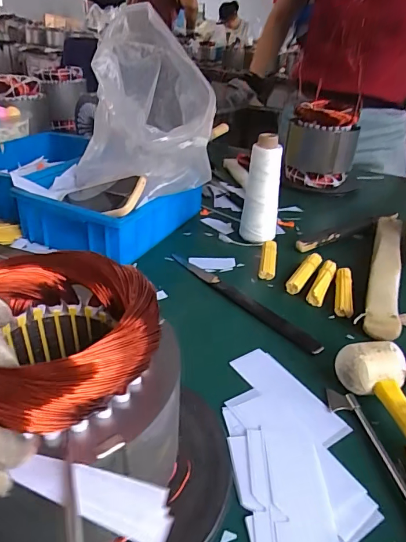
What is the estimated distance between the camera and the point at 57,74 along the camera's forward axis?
1.183 meters

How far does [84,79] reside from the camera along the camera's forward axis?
125.7cm

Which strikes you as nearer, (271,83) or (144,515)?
(144,515)

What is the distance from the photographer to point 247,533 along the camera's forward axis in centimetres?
30.3

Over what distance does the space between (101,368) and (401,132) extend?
1.200 metres

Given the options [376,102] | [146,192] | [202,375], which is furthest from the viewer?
[376,102]

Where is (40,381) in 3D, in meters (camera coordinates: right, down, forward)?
(-0.075, 0.051, 0.193)

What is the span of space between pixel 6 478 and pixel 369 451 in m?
0.305

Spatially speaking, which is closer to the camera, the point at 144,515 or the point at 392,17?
the point at 144,515

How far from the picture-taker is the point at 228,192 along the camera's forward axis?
865 millimetres

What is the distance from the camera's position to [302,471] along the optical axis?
34.4cm

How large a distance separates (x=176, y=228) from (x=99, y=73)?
0.275 meters

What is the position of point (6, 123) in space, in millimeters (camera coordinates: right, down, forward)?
(-403, -302, 852)

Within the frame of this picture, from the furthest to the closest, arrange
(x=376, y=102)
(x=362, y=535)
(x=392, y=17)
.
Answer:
(x=376, y=102), (x=392, y=17), (x=362, y=535)

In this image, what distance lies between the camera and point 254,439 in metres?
0.368

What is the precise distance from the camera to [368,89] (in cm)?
103.7

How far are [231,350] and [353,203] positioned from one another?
600mm

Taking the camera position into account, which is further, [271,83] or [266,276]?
[271,83]

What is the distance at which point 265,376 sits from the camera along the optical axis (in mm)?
436

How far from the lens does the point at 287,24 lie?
1.280 m

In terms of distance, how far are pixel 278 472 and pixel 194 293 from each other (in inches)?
10.55

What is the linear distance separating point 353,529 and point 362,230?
544 mm

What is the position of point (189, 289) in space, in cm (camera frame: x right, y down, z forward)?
(-1.8, 2.5, 57.1)
